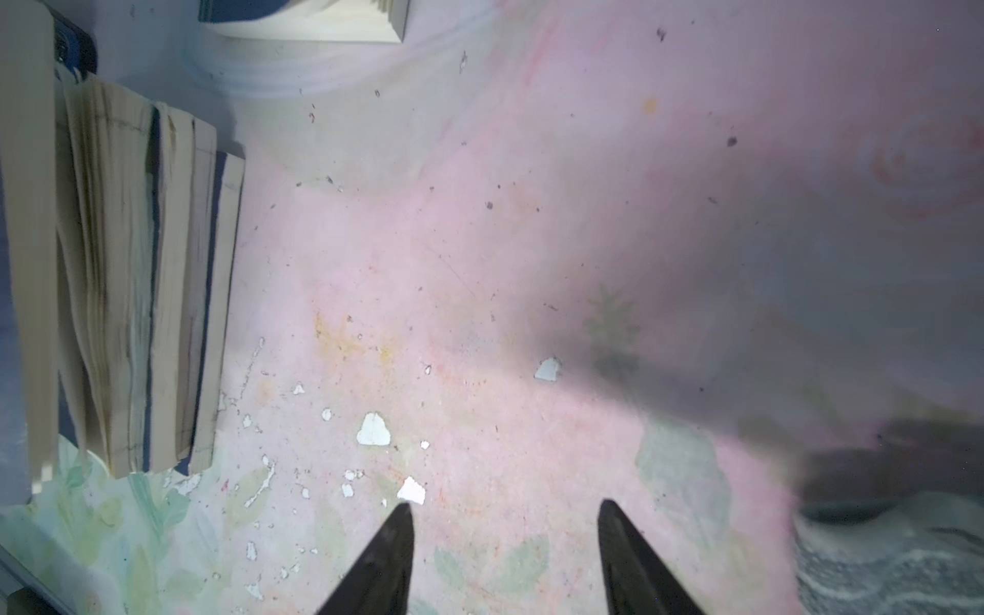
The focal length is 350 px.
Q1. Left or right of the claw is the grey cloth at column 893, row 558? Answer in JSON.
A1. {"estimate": "right"}

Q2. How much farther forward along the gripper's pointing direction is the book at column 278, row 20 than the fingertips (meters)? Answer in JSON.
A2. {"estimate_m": 0.157}

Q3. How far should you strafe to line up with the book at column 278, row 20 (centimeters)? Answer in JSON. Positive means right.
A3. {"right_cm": -11.5}

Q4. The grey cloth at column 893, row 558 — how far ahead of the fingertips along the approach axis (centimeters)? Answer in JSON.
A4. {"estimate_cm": 0.9}

